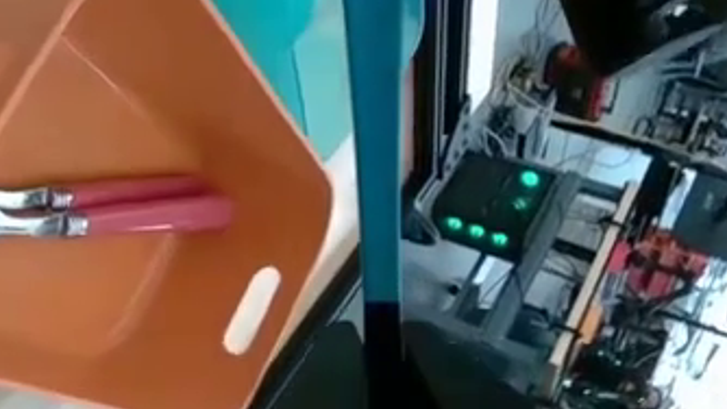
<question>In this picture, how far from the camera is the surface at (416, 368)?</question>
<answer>Estimated at 0.09 metres.</answer>
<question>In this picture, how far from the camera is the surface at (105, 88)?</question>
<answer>Estimated at 0.30 metres.</answer>
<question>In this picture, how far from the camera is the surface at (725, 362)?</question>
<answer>Estimated at 3.70 metres.</answer>
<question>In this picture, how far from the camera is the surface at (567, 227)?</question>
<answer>Estimated at 4.05 metres.</answer>
